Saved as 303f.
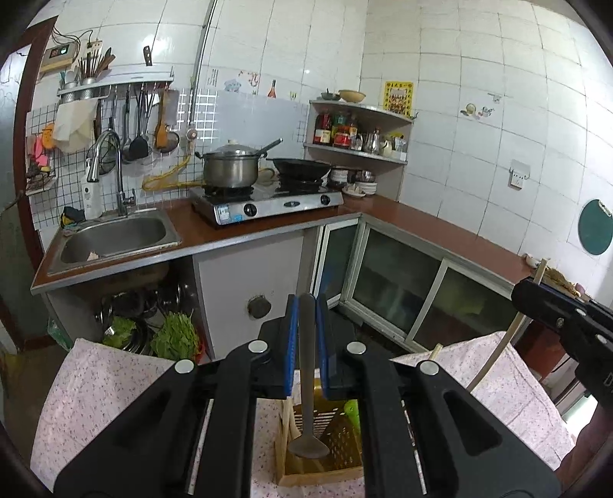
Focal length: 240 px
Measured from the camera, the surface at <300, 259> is 122cm away.
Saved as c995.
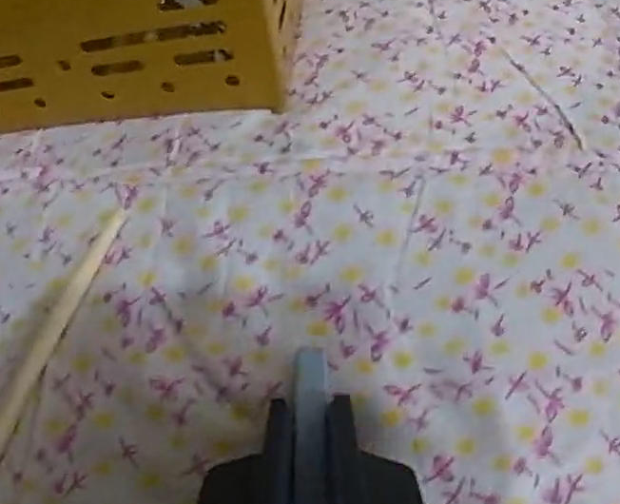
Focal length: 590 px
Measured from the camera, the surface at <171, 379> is 14cm away.
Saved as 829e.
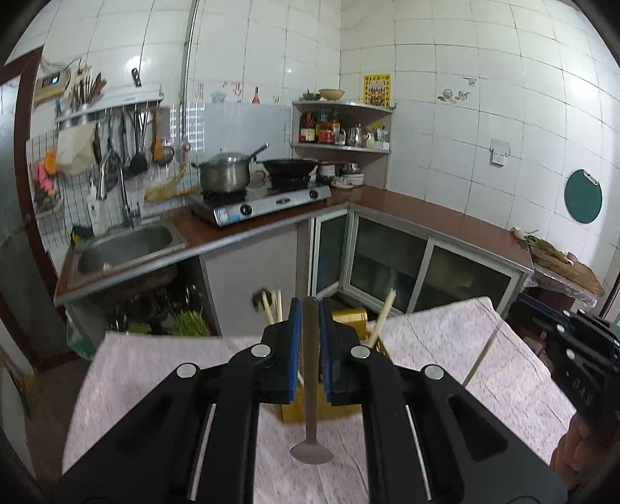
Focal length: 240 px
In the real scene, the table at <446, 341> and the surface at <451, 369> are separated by 8cm, point to point.
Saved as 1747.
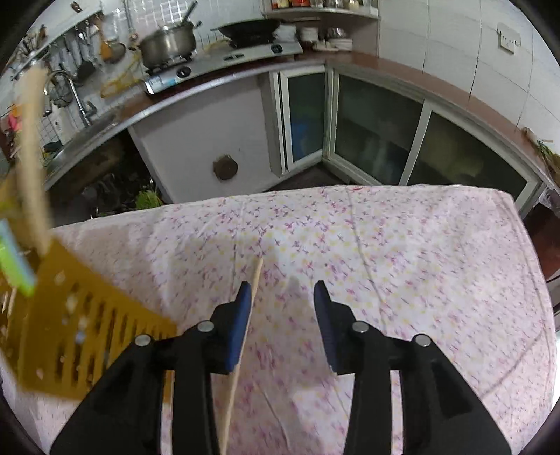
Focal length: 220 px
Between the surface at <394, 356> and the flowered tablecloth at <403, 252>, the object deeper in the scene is the flowered tablecloth at <403, 252>.
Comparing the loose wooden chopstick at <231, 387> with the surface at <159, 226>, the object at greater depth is the surface at <159, 226>.
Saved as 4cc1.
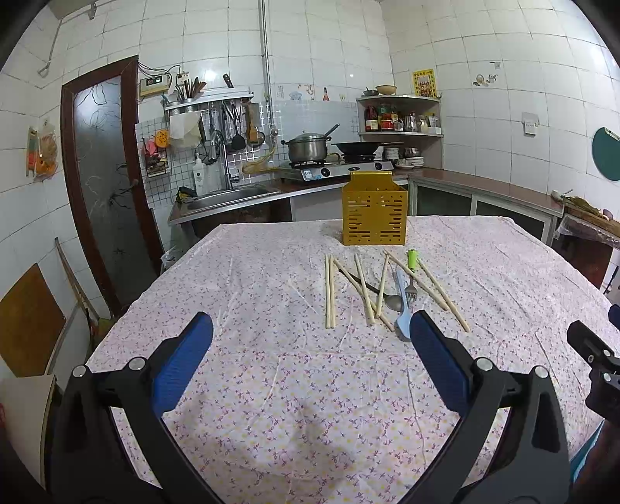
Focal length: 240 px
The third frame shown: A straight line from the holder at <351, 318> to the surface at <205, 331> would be 94cm long.
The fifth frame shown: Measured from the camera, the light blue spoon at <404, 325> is 30cm away.
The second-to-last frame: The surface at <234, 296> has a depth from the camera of 17cm.
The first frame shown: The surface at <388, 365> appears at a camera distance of 7cm.
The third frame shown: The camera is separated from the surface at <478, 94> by 104cm.
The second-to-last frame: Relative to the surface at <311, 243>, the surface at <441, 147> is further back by 44cm.
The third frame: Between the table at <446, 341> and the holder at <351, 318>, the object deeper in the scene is the table.
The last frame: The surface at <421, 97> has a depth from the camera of 153cm.
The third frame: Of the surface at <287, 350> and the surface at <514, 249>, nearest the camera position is the surface at <287, 350>.
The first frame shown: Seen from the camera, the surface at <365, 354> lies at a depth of 7cm.
